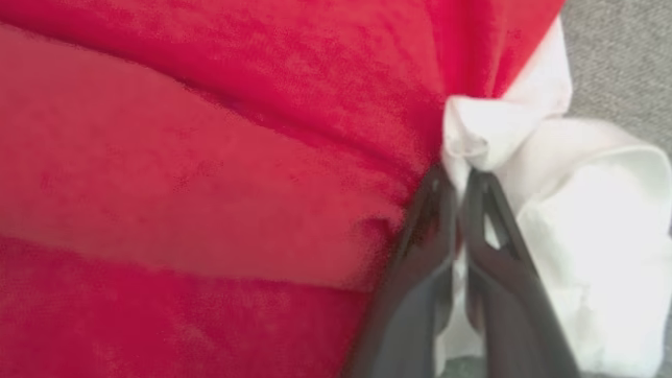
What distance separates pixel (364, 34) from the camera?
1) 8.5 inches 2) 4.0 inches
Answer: 2)
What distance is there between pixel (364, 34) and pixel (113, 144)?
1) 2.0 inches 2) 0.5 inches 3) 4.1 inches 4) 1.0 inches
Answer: 1)
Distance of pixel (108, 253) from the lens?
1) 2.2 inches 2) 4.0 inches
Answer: 2)
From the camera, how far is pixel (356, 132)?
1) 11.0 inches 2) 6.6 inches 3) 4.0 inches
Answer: 3)
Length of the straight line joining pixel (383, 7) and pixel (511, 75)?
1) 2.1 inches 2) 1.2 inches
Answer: 2)
